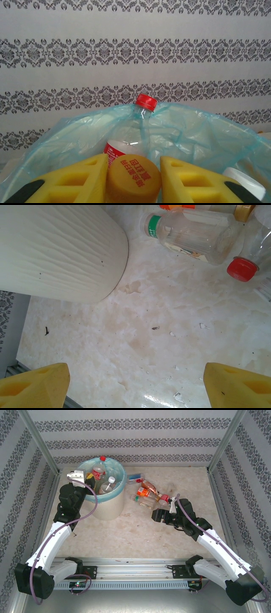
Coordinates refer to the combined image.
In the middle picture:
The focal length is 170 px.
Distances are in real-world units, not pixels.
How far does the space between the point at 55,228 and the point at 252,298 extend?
28.5cm

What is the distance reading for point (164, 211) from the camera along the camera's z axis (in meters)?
0.335

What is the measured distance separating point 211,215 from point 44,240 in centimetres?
23.5

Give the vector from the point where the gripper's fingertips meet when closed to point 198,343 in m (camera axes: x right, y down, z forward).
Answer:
(0.095, 0.018, 0.157)

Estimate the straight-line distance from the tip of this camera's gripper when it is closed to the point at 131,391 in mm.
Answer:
241

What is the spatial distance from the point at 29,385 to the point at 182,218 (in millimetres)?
283

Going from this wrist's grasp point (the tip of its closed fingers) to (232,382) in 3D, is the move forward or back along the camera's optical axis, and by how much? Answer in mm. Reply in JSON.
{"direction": "back", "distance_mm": 25}

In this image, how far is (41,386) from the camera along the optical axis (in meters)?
0.068

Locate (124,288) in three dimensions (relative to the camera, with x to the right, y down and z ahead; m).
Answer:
(-0.025, -0.042, 0.362)

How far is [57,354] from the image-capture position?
18.44 inches

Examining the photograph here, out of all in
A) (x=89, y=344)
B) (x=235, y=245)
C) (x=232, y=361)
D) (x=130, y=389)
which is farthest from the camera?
(x=89, y=344)

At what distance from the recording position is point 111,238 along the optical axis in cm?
32.4

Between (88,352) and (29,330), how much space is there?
350 mm

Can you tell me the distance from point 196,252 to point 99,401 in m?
0.339

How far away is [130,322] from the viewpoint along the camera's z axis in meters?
0.335

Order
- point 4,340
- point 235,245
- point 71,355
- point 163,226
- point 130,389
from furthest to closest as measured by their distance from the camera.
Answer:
point 4,340, point 71,355, point 130,389, point 163,226, point 235,245

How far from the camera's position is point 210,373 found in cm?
8.7

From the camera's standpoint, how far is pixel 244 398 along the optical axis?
0.061 meters

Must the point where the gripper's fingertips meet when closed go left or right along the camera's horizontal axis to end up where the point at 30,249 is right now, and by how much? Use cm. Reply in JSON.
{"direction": "left", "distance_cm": 14.1}

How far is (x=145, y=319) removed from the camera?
31.5 centimetres

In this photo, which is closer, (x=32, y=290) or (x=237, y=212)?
(x=237, y=212)

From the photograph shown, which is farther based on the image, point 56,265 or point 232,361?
point 56,265

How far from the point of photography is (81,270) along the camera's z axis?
0.293 meters

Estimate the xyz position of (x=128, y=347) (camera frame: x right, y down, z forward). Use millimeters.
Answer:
(-15, 76, 327)

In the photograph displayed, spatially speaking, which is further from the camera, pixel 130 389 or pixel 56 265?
pixel 130 389

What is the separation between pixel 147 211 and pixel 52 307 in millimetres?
400

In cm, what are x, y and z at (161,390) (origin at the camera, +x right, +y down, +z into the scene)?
(4.2, 13.4, 27.0)
